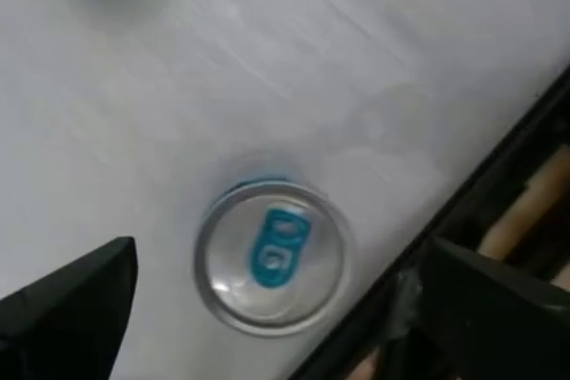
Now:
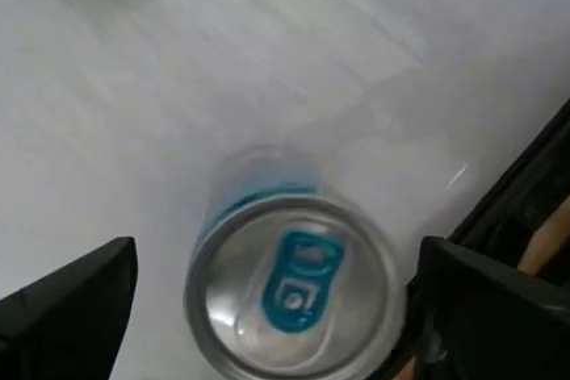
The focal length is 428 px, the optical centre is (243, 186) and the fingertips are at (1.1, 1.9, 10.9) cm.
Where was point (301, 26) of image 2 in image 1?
[299, 48]
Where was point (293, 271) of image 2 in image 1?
[273, 240]
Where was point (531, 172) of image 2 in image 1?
[486, 180]
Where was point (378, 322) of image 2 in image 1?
[339, 278]
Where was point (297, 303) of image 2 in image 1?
[275, 264]
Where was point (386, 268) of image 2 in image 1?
[344, 239]
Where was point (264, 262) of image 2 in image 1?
[251, 234]
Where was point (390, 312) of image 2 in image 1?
[348, 271]
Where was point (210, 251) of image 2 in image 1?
[211, 225]
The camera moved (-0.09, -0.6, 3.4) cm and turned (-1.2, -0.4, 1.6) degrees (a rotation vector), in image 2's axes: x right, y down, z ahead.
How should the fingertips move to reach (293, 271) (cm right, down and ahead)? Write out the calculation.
In image 1: (273, 240)
Lens distortion: small
Corrected for the turn = (273, 240) rotated by (1.2, 0.4, -1.6) degrees = (277, 230)
Shift in y = 230 - 271 = -41 px
Pixels from centre = 230 - 186 = 44 px
Depth = (focal length × move down - pixels from centre × move ahead) / shift = (428 × (-0.6) - 44 × 3.4) / (-41) = (-256.8 - 149.6) / (-41) = -406.4 / (-41) = 9.9 cm
Right of the camera = (x - centre x) × depth / focal length = (293 - 243) × 9.9 / 428 = 1.2 cm
Down from the camera = (y - centre y) × depth / focal length = (271 - 186) × 9.9 / 428 = 2.0 cm
Offset = (right, down, depth) - fingertips = (1.2, 2.0, 9.9) - (1.1, 1.9, 10.9) = (0.1, 0.1, -1.0) cm
Between the fingers? yes
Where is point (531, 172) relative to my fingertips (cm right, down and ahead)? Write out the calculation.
In image 1: (486, 180)
Lens distortion: small
Corrected for the turn = (486, 180) rotated by (1.2, 0.4, -1.6) degrees = (490, 164)
Shift in x = 490 - 531 = -41 px
Pixels from centre = 490 - 243 = 247 px
Depth = (focal length × move right - pixels from centre × move ahead) / shift = (428 × (-0.09) - 247 × 3.4) / (-41) = (-38.52 - 839.8) / (-41) = -878.32 / (-41) = 21.4 cm
Right of the camera ≈ 14.6 cm
Down from the camera ≈ -0.7 cm
Offset = (right, down, depth) - fingertips = (14.6, -0.7, 21.4) - (1.1, 1.9, 10.9) = (13.5, -2.6, 10.5) cm
Between the fingers? no
